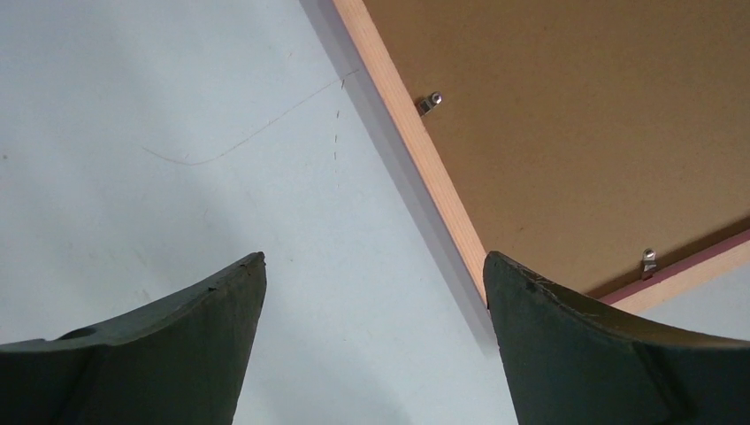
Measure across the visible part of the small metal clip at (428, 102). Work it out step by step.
Physical size ≈ 1.8 cm
Opposite edges: (418, 110), (441, 93)
Size in the image = sqrt((441 - 418)^2 + (110 - 93)^2) = 29 px
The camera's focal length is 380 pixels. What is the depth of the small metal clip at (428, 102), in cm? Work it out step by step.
Depth = focal length * physical size / size in the image = 380 * 1.8 / 29 = 23.6 cm
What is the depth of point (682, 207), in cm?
25.9
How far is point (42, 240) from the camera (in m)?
0.264
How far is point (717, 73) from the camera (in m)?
0.241
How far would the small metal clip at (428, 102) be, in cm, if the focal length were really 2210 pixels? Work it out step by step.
Depth = focal length * physical size / size in the image = 2210 * 1.8 / 29 = 137.2 cm
